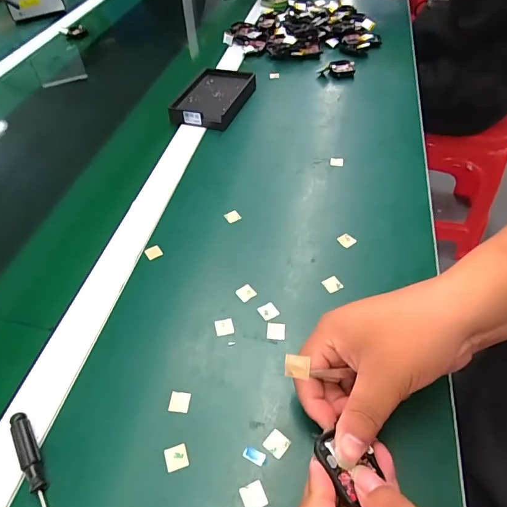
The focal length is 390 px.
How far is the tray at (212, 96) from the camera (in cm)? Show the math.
Edge pixels: (171, 122), (254, 75)
Real size ≈ 14.8 cm
Size in pixels = √((254 - 171)² + (122 - 75)²) = 95 px
Depth = focal length × real size / size in pixels = 390 × 14.8 / 95 = 60.8 cm
